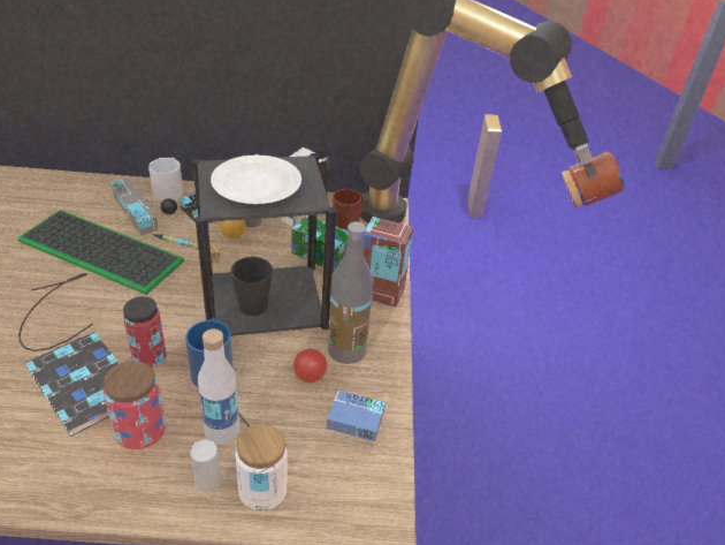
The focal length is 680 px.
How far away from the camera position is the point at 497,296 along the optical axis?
2425 mm

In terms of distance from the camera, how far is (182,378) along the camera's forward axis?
4.141 feet

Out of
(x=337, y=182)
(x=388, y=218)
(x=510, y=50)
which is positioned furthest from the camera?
(x=337, y=182)

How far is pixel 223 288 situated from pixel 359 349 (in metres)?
0.34

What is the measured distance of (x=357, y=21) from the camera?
1611 mm

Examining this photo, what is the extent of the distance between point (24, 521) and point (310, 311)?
24.77 inches

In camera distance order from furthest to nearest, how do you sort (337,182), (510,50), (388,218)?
(337,182)
(388,218)
(510,50)

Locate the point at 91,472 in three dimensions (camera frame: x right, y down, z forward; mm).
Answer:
(-439, 324, 1099)

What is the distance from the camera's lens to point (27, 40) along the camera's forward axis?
1673mm

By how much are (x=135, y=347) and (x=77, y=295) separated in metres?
0.27

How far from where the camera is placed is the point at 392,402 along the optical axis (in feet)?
4.11

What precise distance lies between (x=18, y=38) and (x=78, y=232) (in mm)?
536

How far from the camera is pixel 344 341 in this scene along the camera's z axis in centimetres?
128.0

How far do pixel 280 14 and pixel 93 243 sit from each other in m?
0.69

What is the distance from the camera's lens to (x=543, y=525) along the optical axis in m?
1.75

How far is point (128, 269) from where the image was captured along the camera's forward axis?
146.0cm

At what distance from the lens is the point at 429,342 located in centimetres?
222.5

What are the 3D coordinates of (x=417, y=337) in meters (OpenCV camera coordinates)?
(0.180, 0.213, 2.241)

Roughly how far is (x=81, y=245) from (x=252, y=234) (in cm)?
38.0

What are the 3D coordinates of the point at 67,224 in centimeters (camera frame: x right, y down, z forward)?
(-68.0, -11.1, 156.4)

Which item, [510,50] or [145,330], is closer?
[145,330]

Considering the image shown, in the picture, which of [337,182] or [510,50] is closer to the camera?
[510,50]

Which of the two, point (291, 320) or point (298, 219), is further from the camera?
point (298, 219)
